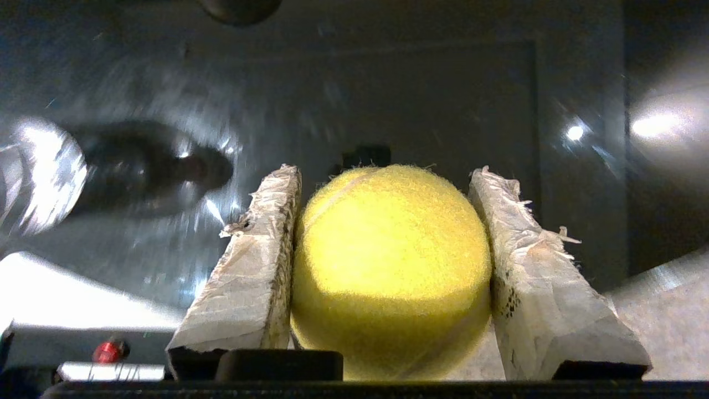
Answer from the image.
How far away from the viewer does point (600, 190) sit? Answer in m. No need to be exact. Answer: The camera is 0.28 m from point (600, 190).
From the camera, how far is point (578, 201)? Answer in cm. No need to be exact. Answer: About 28 cm from the camera.
